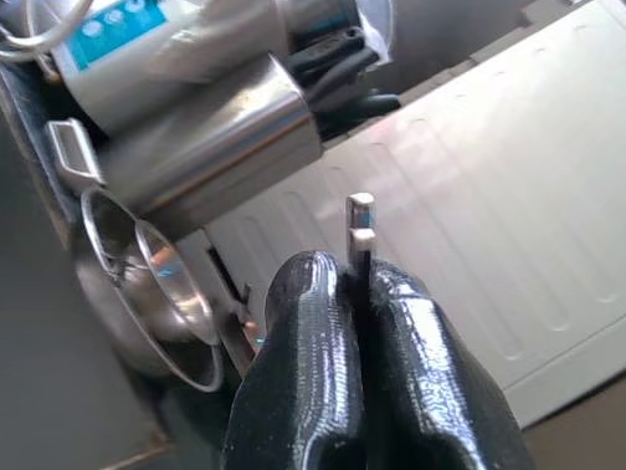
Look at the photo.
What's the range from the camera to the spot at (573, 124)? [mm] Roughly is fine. 815 millimeters
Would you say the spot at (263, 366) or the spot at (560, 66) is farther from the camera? The spot at (560, 66)
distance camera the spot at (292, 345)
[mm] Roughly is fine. 64 millimeters
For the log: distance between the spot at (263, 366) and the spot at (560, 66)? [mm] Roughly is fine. 929 millimeters
